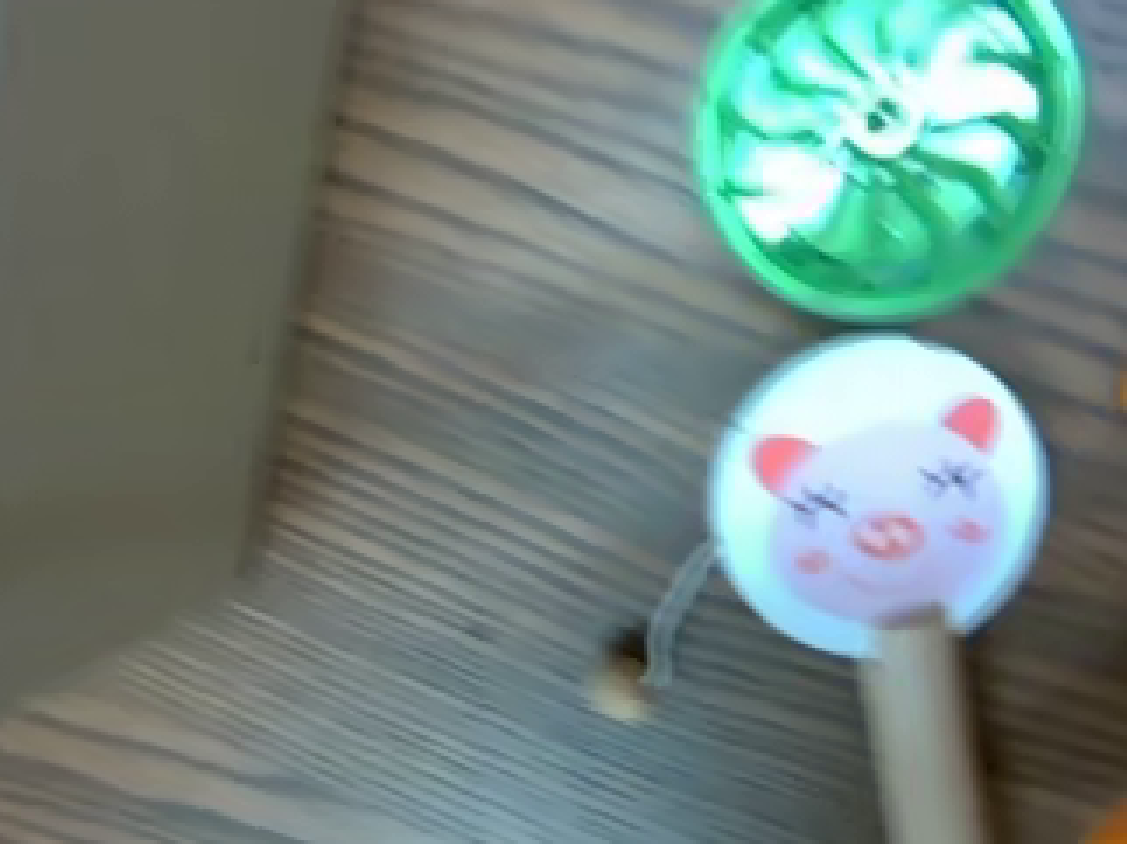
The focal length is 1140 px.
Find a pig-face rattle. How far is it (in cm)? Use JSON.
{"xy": [876, 506], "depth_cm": 17.0}
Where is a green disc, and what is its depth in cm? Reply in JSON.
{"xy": [890, 85], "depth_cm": 15.3}
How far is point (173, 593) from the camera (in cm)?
19.8
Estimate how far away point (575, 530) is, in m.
0.204
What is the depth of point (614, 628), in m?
0.207
